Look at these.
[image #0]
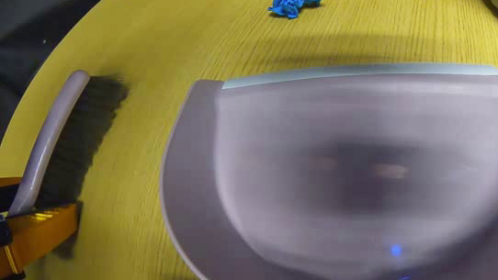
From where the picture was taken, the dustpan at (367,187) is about 13.8 cm away.
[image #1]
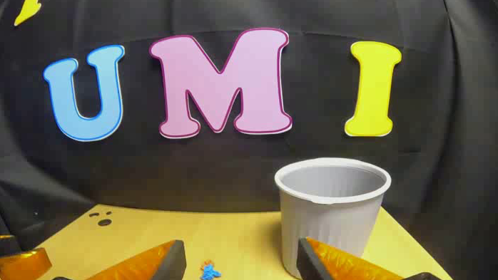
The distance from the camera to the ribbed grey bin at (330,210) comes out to 31.7 cm.
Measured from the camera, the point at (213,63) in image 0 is 24.0 cm away.
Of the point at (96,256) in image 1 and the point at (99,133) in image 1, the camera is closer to the point at (96,256) in image 1.
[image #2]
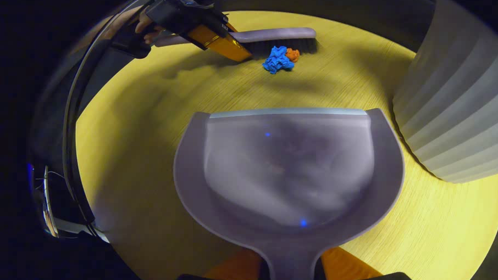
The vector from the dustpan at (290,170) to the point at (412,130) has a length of 13.7 cm.
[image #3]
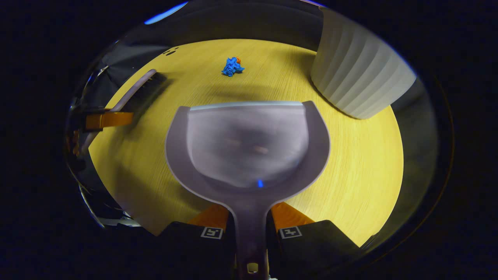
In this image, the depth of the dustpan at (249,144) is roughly 15.6 cm.
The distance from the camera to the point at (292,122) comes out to 15.9 cm.
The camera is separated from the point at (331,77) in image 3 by 14.1 cm.
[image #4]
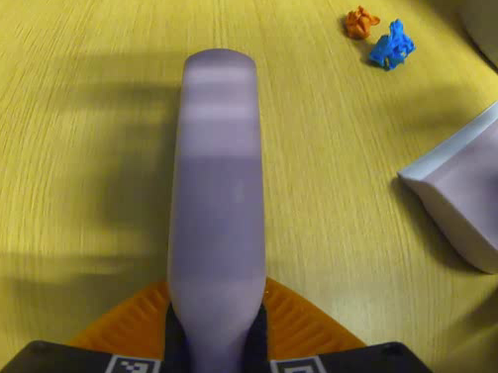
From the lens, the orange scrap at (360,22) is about 24.2 cm away.
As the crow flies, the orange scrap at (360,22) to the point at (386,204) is 18.6 cm.
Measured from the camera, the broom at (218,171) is 12.4 cm away.
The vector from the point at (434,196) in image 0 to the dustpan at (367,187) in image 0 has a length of 3.6 cm.
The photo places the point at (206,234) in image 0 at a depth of 14.5 cm.
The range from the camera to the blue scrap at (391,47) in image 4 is 22.9 cm.
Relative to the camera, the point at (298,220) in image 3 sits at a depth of 7.9 cm.
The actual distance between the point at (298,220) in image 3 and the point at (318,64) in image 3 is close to 26.5 cm.
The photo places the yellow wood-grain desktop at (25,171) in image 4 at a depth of 16.7 cm.
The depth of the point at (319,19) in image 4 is 25.7 cm.
